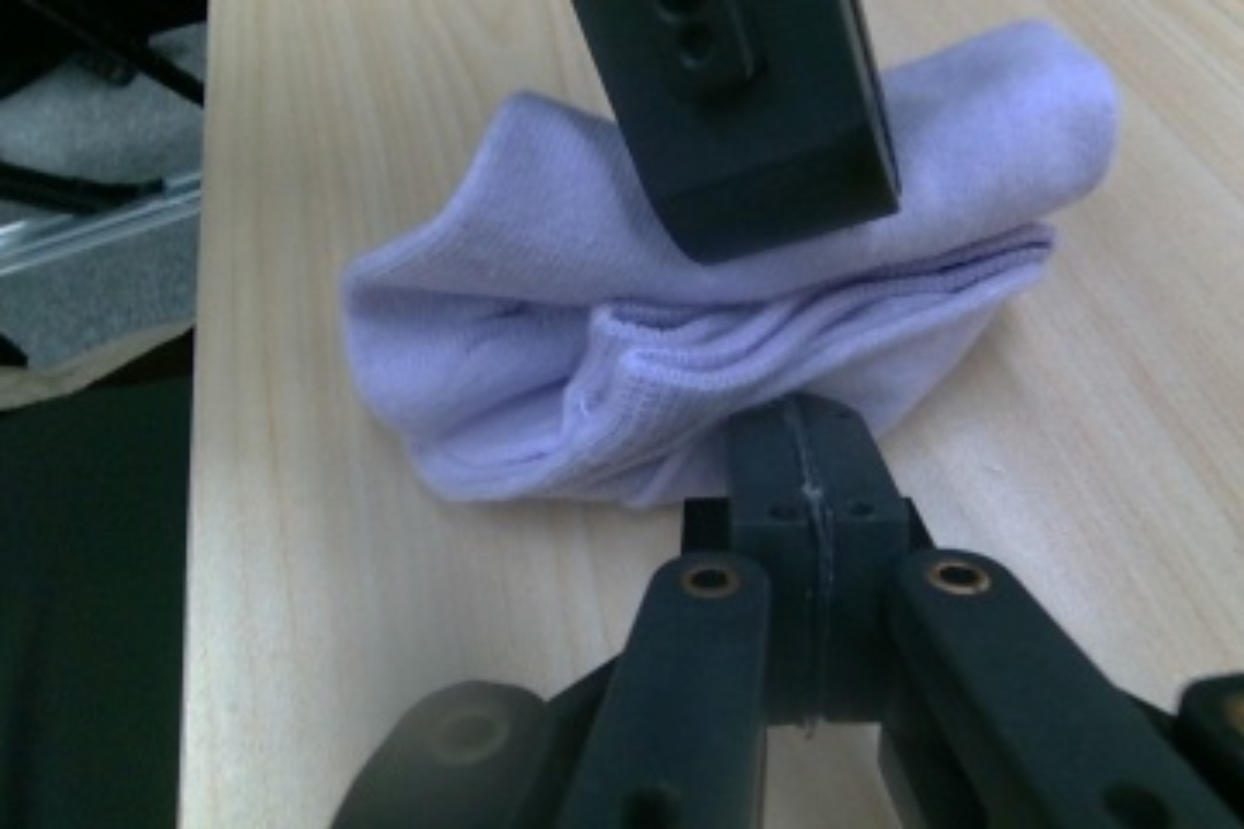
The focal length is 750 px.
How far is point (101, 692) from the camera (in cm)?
17.1
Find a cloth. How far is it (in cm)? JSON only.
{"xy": [561, 354], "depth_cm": 10.4}
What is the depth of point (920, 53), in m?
0.163
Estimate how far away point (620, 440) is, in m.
0.100
